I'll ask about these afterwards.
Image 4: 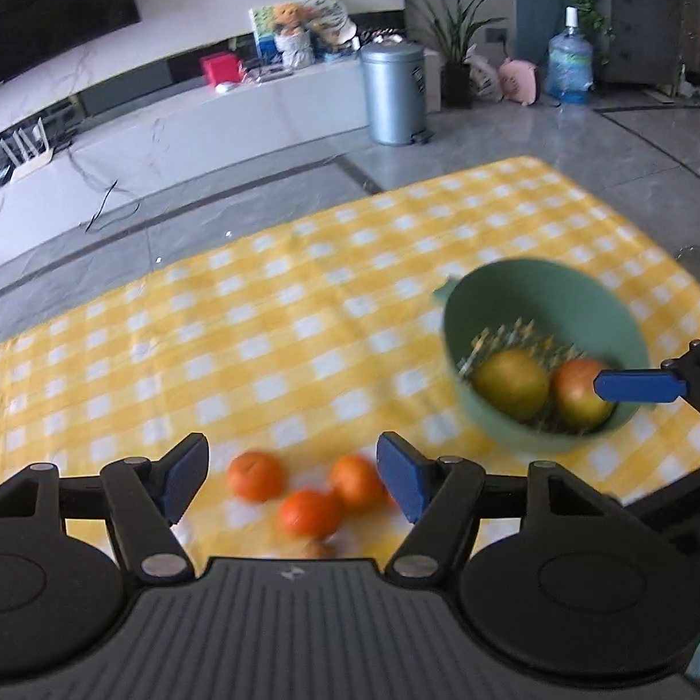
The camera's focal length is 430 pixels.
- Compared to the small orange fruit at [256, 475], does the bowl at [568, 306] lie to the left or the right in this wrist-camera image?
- Right
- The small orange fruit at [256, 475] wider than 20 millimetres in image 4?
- Yes
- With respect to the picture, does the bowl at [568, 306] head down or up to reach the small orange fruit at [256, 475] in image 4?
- Down
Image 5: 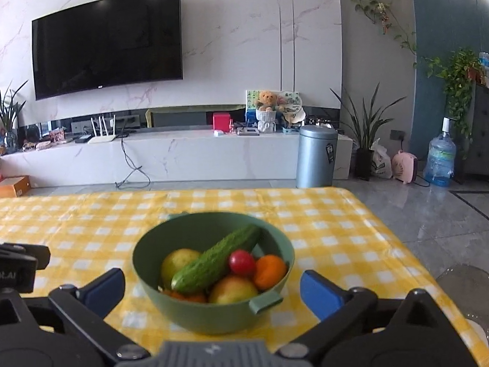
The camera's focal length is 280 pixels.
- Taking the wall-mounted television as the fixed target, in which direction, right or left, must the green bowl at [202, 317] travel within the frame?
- Left
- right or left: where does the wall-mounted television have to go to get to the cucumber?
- Right
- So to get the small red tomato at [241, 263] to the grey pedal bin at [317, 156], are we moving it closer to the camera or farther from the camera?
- Farther
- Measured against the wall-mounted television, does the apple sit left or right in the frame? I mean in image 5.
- Right
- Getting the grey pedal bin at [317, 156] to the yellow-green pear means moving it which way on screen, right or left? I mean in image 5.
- Left
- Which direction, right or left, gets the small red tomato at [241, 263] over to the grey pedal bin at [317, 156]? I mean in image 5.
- Right
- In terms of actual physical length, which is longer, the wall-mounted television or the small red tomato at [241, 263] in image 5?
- The wall-mounted television
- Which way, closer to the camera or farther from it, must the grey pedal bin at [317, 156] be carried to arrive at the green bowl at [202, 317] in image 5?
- Closer
